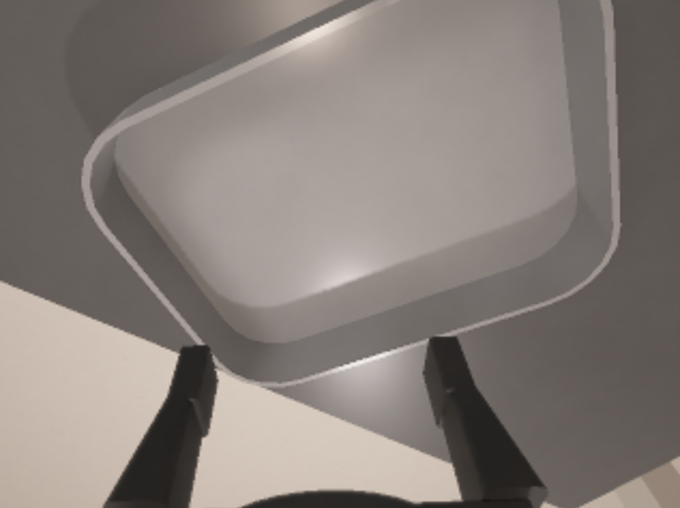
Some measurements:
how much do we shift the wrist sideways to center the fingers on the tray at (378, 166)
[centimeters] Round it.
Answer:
Right by 3 cm.
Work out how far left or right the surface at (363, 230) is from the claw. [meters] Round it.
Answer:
Right by 0.03 m.
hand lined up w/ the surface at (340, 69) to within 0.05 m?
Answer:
No.
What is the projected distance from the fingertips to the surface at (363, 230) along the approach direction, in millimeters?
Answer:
111 mm.
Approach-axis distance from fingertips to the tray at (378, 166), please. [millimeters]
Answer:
112 mm.
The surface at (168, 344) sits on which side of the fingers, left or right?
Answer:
Left.
